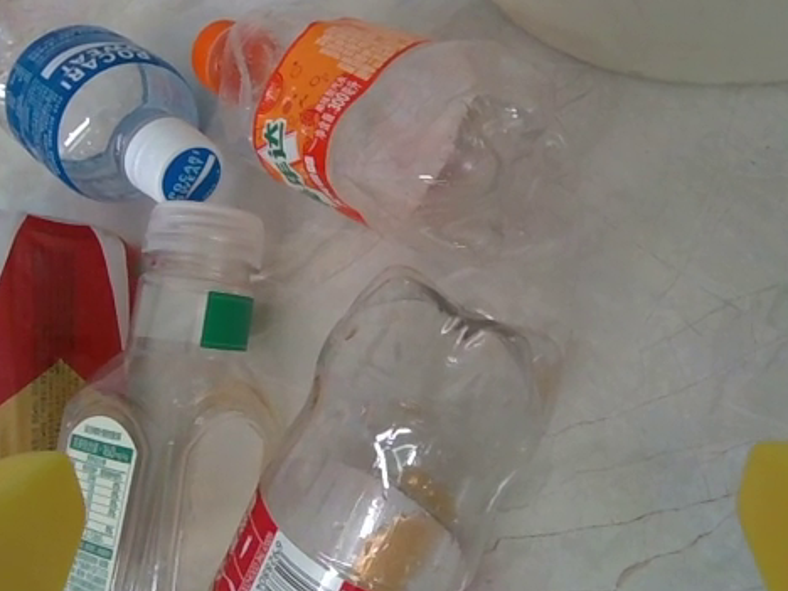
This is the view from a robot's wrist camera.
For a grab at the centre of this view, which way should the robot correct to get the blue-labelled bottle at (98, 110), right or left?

left

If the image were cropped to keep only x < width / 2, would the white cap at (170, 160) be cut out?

no

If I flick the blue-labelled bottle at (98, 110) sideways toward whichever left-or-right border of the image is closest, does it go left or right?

left

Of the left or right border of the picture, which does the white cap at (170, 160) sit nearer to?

left

